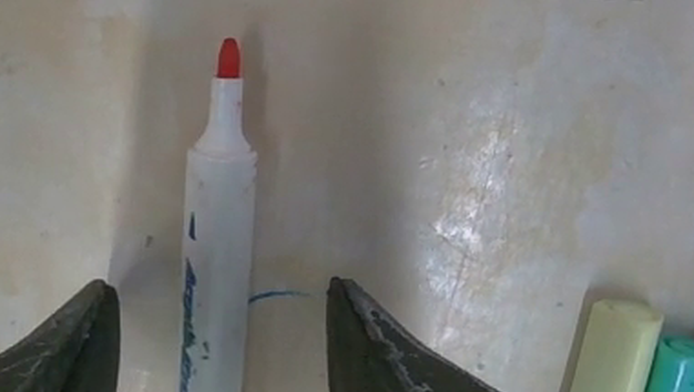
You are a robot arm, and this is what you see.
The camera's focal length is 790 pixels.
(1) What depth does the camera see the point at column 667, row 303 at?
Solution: approximately 0.156 m
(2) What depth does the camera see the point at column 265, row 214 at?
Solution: approximately 0.148 m
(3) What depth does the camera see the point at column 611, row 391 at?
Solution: approximately 0.152 m
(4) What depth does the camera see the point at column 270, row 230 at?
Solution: approximately 0.149 m
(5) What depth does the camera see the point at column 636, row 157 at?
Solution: approximately 0.149 m
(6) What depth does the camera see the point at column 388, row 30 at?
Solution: approximately 0.141 m
